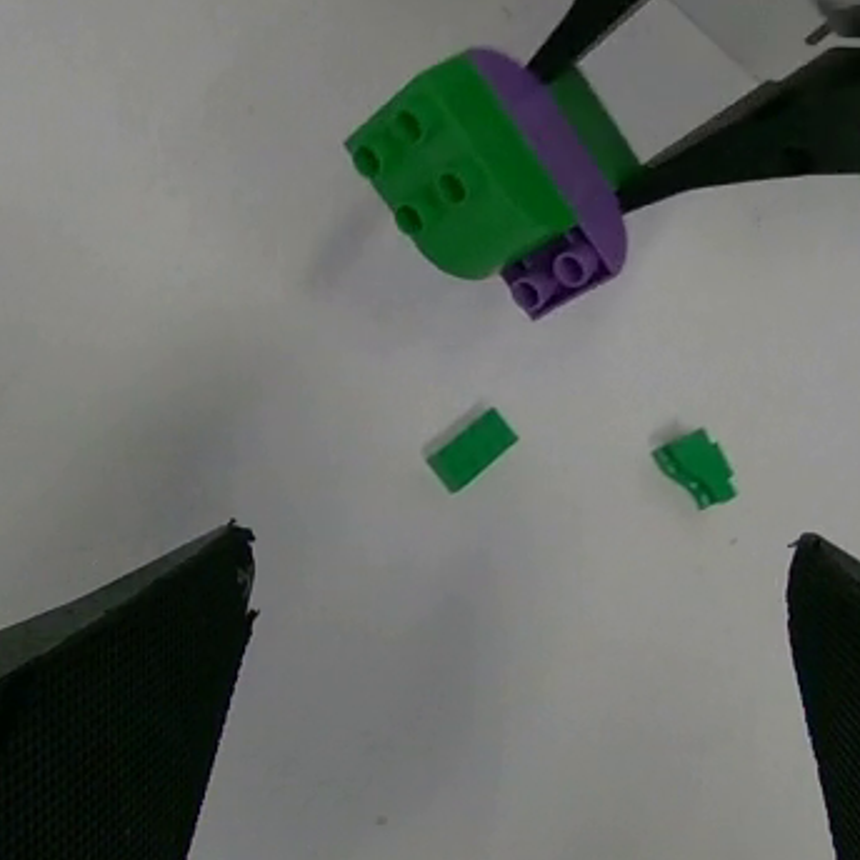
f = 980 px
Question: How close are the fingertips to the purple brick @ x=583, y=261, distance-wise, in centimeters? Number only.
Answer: 10

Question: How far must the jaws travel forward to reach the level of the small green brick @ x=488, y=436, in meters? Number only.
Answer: 0.15

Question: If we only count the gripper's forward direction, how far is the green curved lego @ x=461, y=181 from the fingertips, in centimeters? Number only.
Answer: 10

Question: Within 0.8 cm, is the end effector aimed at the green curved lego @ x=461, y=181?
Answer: No

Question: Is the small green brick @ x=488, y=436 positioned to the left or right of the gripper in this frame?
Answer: left

